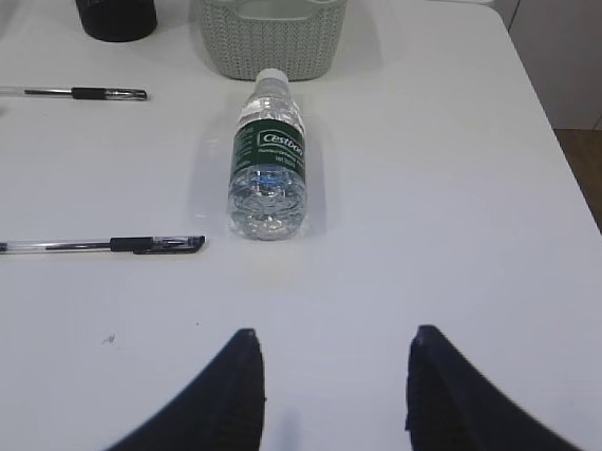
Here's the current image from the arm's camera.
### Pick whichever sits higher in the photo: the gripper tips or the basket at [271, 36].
the basket at [271, 36]

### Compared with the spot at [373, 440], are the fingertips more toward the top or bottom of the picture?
top

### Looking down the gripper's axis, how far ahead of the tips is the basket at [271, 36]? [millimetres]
431

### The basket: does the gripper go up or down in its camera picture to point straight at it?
up

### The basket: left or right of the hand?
left

